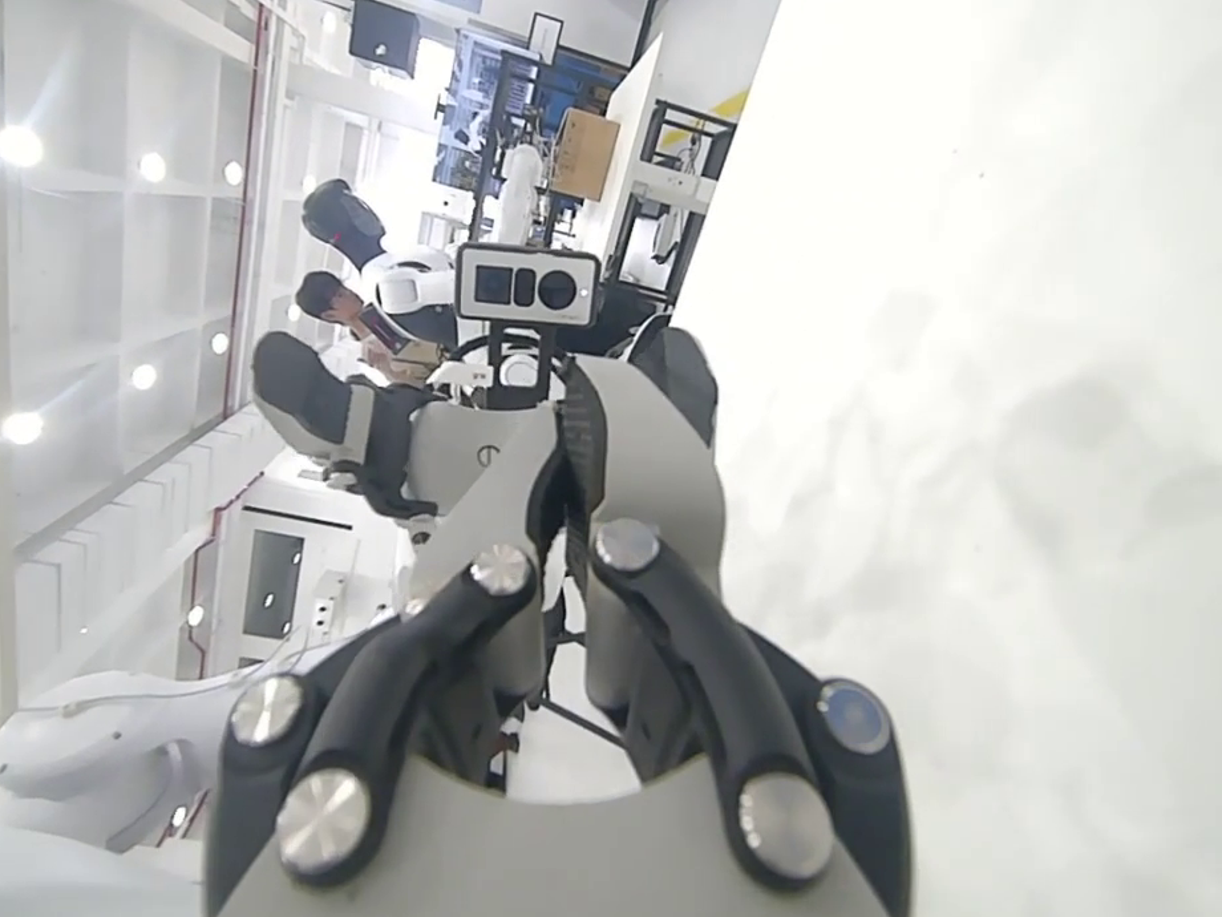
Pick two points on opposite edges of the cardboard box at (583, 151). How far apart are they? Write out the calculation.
Real size: about 23.0 cm
Edge pixels: (573, 196), (593, 115)
Size in the image = sqrt((593 - 573)^2 + (196 - 115)^2) = 83 px
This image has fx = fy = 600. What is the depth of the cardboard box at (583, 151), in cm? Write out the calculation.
Depth = focal length * real size / size in the image = 600 * 23.0 / 83 = 166.3 cm
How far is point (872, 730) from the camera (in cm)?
7.1
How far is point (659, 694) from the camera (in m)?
0.079
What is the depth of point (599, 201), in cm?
179.0
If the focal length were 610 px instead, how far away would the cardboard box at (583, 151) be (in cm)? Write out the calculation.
Depth = focal length * real size / size in the image = 610 * 23.0 / 83 = 169.0 cm
